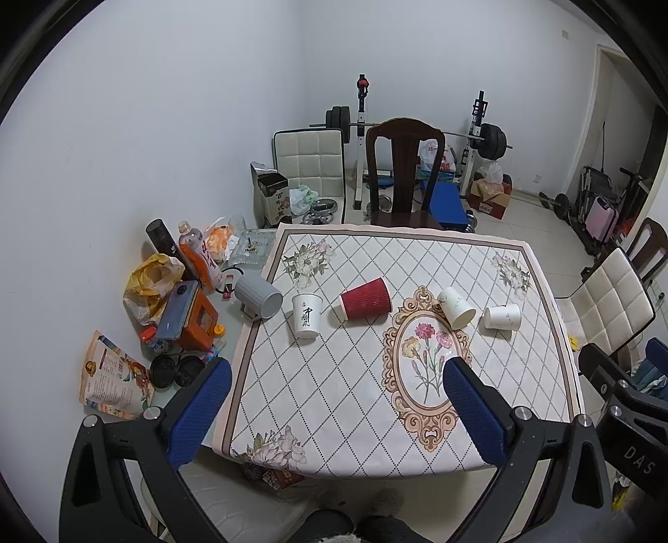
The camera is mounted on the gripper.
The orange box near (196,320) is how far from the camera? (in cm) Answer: 52.1 cm
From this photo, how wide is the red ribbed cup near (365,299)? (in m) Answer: 0.111 m
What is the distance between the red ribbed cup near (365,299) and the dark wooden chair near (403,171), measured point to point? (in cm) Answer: 96.6 cm
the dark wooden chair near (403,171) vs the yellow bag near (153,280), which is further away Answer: The dark wooden chair
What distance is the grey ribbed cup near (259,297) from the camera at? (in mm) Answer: 573 mm
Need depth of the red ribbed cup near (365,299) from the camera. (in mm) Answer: 563 mm
